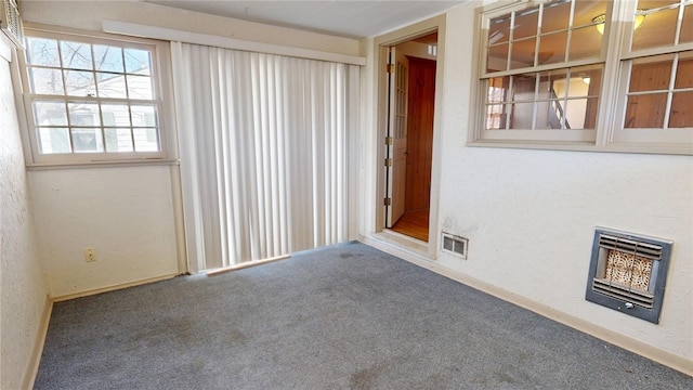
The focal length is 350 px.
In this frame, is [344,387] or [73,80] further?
[73,80]

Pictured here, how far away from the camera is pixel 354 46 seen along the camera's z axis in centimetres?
391

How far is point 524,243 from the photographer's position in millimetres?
2676

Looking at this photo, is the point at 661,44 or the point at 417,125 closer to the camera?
the point at 661,44

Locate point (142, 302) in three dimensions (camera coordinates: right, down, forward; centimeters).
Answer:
(-158, 84, 275)

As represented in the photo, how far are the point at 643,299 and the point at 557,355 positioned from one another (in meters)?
0.62

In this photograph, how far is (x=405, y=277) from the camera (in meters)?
3.24

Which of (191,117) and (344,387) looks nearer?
(344,387)

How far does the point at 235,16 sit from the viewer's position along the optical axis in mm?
3123

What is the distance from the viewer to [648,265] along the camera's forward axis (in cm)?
210

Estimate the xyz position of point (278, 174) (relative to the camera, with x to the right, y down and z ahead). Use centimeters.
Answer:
(-69, -20, 359)

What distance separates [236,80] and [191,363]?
2.33 m

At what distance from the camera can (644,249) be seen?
6.84ft

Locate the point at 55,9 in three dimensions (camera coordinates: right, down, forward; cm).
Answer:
(-209, -133, 254)

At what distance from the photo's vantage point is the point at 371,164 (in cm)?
409

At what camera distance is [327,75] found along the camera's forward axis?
12.3 feet

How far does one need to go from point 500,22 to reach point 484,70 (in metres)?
0.37

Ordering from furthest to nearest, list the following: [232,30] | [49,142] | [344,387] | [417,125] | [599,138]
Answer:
1. [417,125]
2. [232,30]
3. [49,142]
4. [599,138]
5. [344,387]

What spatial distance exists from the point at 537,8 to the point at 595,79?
66 centimetres

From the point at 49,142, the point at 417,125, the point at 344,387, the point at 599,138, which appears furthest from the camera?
the point at 417,125

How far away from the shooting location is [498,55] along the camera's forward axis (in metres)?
2.82

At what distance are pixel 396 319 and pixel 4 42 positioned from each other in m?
3.02

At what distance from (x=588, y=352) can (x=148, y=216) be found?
3398mm
